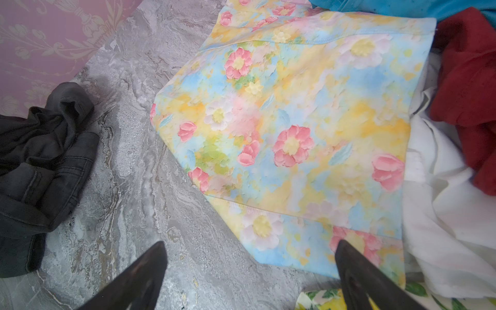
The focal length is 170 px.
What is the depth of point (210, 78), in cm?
28.9
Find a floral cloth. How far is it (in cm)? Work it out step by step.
Location: (279, 116)
Opposite edges: (151, 120), (405, 150)
Span in pixels = √((405 - 151)² + (150 - 120)²) = 256 px
Actual span ≈ 35.0 cm
Distance = focal length · actual span / span in pixels = 170 · 35.0 / 256 = 23.2 cm
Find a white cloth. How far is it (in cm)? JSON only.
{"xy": [448, 211], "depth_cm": 17.2}
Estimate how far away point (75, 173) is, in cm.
31.0
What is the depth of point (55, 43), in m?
0.437
